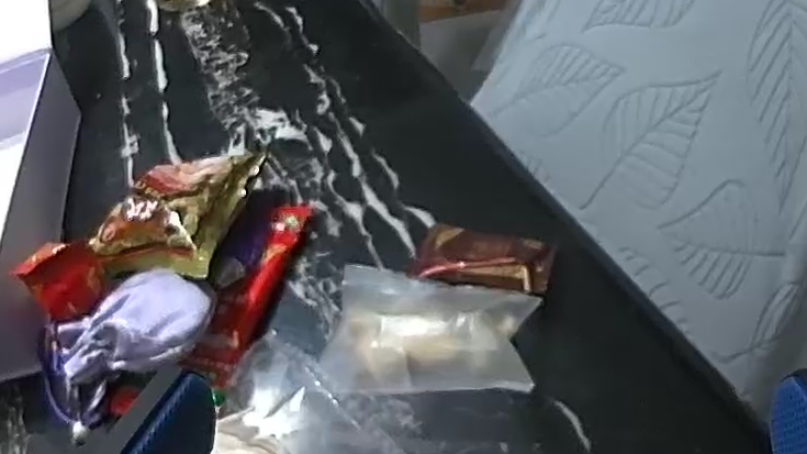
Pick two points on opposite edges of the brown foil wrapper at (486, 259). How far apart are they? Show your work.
Physical size ≈ 6.4 cm
Opposite edges: (418, 248), (551, 271)
Size in the image = √((551 - 418)² + (271 - 248)²) = 135 px
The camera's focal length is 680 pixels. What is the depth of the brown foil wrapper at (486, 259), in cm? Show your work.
Distance = focal length × physical size / size in the image = 680 × 6.4 / 135 = 32.2 cm
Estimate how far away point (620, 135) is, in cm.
58.4
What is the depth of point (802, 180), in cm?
46.5
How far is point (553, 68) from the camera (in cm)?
64.0
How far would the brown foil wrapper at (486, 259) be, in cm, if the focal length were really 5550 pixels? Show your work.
Distance = focal length × physical size / size in the image = 5550 × 6.4 / 135 = 263.1 cm
